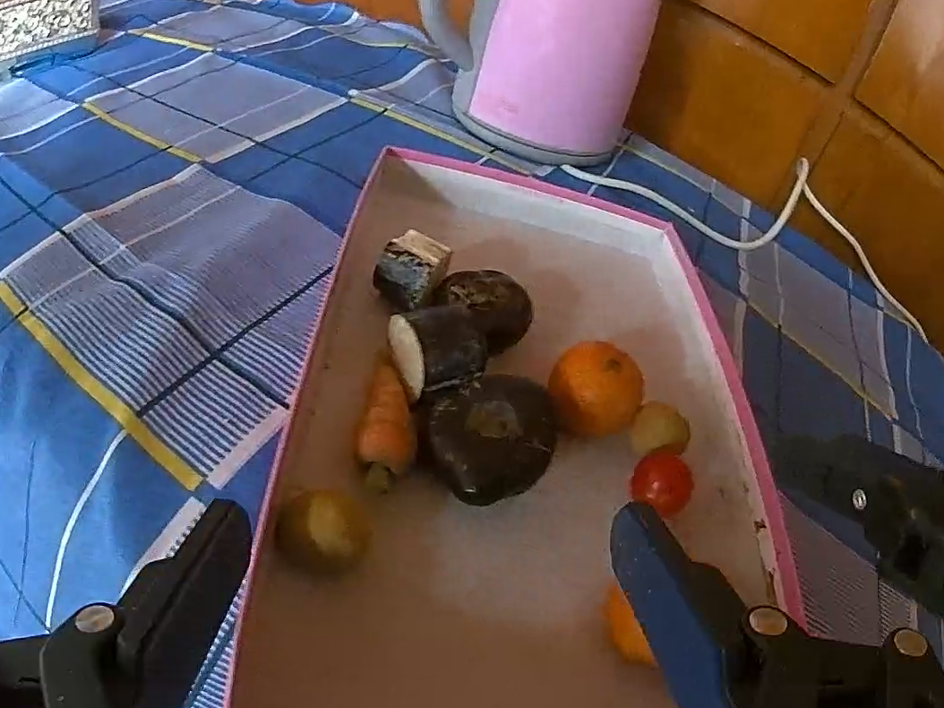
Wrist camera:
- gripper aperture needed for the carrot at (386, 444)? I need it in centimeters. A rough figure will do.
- about 2 centimeters
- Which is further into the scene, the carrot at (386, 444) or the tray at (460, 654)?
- the carrot
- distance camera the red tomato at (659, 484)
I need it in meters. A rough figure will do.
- about 0.19 meters
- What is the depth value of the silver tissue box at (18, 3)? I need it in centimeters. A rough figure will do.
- about 34 centimeters
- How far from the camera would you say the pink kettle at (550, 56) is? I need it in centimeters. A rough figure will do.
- about 34 centimeters
